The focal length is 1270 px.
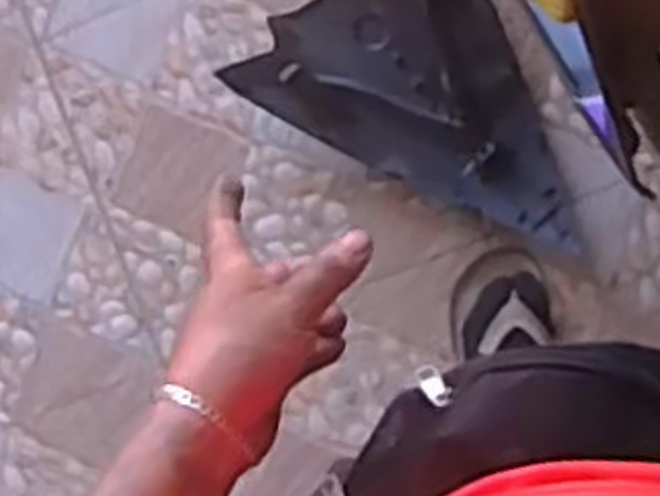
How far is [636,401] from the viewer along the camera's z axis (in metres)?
0.615

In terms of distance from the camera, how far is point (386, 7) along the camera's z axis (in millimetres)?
1395

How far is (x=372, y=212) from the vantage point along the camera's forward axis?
1421 mm

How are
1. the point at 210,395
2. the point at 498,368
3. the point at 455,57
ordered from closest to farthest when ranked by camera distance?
the point at 210,395 → the point at 498,368 → the point at 455,57

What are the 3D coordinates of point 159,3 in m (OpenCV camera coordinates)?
(-0.195, -0.280, 1.457)

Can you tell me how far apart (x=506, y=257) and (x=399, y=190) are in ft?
0.463

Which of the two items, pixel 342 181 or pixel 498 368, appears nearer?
pixel 498 368

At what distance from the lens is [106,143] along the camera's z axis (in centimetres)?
147.8

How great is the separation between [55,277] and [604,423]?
3.245 ft

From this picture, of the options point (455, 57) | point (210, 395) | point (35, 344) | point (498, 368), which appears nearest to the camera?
point (210, 395)

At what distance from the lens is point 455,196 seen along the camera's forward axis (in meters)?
1.391

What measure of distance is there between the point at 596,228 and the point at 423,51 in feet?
0.892

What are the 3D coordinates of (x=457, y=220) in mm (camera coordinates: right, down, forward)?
(141, -30, 1397)

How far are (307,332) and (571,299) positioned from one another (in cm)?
85.7

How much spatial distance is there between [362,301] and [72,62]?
434 millimetres

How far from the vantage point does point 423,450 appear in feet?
1.979

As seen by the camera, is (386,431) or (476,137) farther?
(476,137)

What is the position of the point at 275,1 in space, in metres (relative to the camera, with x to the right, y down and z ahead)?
(-0.062, -0.280, 1.437)

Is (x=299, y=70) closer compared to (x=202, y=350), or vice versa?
(x=202, y=350)

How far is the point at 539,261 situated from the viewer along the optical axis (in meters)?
1.397

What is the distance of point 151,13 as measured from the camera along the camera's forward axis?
1.459 metres

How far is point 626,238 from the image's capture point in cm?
139.1

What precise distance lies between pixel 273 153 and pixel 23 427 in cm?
43.4
